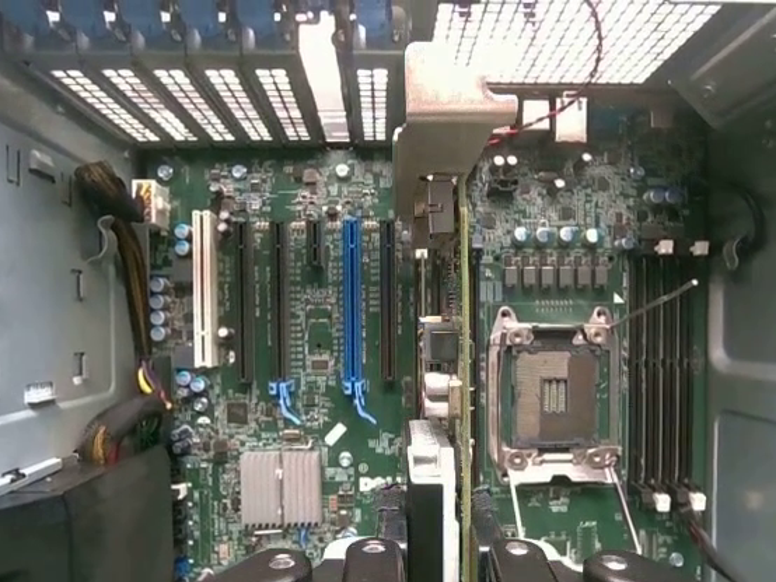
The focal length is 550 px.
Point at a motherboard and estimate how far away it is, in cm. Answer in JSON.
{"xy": [301, 315], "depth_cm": 31.5}
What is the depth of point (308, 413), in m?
0.32
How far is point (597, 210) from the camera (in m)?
0.32
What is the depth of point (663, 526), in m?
0.32
